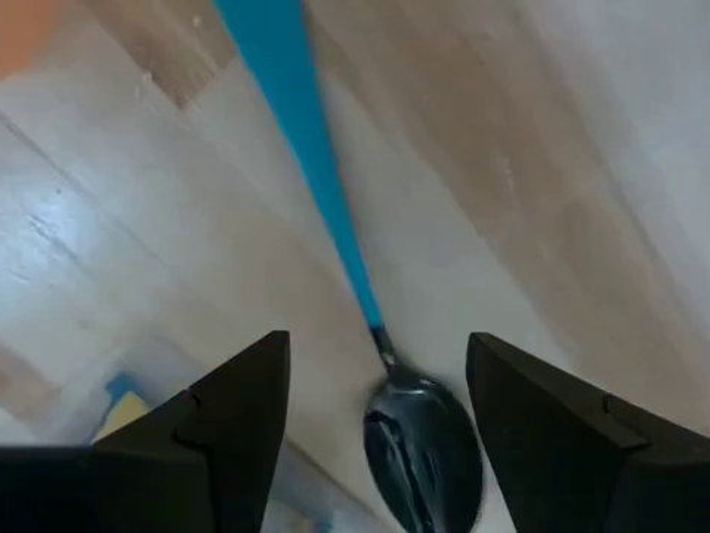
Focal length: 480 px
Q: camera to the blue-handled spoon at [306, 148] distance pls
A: Around 129 millimetres
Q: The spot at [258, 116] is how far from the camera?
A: Around 127 millimetres
